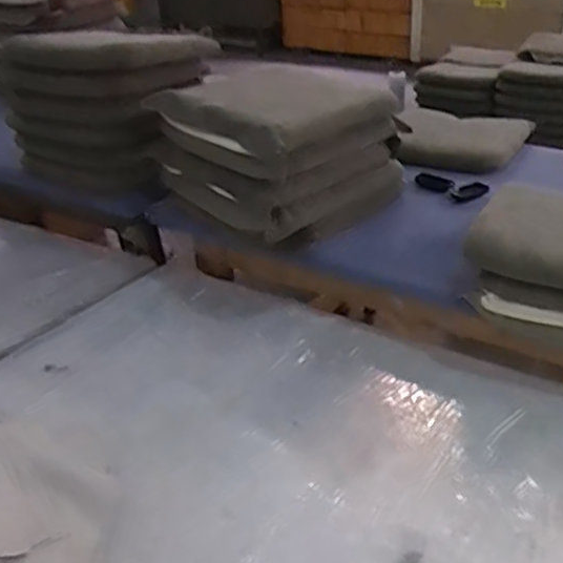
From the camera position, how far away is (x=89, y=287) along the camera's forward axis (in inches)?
70.05

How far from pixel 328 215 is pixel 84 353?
603 mm

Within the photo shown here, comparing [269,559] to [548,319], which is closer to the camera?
[269,559]

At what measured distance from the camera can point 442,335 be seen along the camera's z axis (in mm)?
1469

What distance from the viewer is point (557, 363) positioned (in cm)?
135.3

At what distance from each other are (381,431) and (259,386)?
26.8 cm

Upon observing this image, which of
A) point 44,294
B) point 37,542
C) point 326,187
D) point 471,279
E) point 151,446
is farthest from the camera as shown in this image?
point 44,294

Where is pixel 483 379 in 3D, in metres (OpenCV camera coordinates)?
(0.410, 0.199, 1.359)

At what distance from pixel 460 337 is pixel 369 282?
24.9 centimetres

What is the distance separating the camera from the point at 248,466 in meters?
1.186

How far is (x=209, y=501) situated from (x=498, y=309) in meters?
0.642

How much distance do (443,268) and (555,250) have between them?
0.357 metres

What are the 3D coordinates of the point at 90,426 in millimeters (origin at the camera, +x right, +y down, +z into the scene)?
(-325, 252, 1240)

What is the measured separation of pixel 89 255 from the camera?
196.3cm

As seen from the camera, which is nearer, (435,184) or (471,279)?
(471,279)

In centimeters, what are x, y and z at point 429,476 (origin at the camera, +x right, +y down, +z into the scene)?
(24.5, 32.2, 112.0)

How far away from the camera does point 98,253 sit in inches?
77.03

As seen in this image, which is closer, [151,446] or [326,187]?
[151,446]

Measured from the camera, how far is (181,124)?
1600mm

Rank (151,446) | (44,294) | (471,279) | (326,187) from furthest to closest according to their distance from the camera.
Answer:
(44,294) > (326,187) > (471,279) > (151,446)

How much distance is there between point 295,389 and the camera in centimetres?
136.6

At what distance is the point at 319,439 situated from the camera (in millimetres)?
1237

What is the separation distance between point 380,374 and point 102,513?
1.892ft
